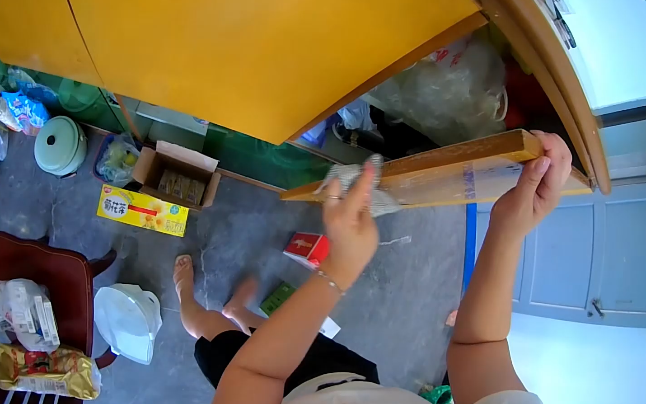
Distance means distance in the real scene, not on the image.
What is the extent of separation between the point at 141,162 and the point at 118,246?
1.553 feet

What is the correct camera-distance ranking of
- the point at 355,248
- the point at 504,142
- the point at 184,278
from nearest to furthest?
the point at 504,142 → the point at 355,248 → the point at 184,278

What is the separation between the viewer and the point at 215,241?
1.144 meters

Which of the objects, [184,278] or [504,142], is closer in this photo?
[504,142]

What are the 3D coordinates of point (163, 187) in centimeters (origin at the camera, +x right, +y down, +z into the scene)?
(-64.1, -5.9, 98.7)

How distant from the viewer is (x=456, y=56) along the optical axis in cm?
31.3

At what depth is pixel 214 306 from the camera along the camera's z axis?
3.544 ft

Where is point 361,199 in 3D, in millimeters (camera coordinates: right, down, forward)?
(43, -2, 308)

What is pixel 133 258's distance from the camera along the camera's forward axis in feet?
3.161

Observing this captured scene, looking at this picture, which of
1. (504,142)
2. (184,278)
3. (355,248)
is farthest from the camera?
(184,278)

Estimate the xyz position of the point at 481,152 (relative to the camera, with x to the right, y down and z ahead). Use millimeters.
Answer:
(123, -38, 189)

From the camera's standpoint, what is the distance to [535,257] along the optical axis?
4.424ft

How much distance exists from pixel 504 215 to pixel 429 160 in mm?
87

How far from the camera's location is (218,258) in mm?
1132

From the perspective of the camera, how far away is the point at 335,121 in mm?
628

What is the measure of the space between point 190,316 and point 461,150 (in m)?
0.853

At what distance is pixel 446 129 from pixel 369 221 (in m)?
0.240

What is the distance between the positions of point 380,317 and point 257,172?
104.8 centimetres

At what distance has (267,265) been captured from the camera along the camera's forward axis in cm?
122.0

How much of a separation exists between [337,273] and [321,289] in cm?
2.9

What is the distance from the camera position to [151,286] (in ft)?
3.300
